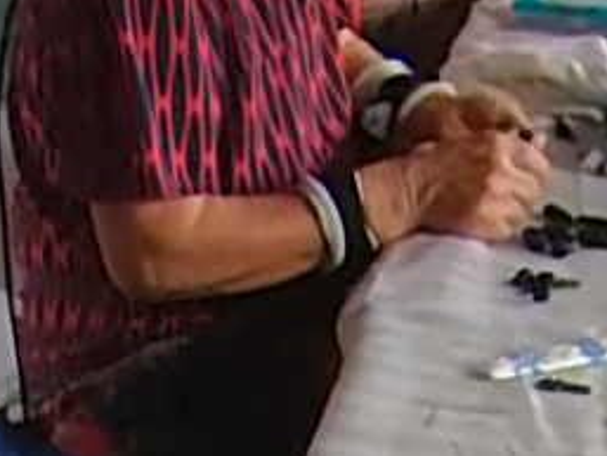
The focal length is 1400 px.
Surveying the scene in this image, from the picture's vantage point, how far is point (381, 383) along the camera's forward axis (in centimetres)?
78.2

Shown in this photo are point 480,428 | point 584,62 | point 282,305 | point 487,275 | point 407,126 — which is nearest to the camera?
point 480,428

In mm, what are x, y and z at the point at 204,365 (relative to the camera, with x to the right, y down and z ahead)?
(-78, 107, 1092)

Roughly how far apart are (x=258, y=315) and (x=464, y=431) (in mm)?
342

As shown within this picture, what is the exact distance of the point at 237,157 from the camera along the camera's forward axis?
103.9 centimetres

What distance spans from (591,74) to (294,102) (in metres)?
0.389

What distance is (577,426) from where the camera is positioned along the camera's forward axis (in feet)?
2.486

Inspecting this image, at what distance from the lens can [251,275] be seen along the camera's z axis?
105.1 centimetres

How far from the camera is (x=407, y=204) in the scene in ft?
3.455

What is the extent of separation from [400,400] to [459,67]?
2.496ft

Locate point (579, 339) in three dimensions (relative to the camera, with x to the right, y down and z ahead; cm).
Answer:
(16.8, 6.7, 84.7)

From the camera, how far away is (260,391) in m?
1.103

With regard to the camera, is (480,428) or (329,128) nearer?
(480,428)

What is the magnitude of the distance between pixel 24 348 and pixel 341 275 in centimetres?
30.3

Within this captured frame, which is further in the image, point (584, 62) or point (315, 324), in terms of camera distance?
point (584, 62)

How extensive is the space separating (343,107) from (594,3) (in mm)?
578

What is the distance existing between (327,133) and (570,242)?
0.735ft

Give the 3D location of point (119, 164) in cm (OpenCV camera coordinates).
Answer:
(-14.3, -4.9, 108.3)

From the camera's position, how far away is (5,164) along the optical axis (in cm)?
124.7

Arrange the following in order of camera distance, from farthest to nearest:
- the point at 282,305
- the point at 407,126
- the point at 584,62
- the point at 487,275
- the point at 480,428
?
the point at 584,62 > the point at 407,126 > the point at 282,305 > the point at 487,275 > the point at 480,428

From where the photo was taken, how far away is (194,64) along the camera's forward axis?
1005 millimetres

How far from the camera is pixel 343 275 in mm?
1060

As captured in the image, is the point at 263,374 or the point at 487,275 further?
the point at 263,374
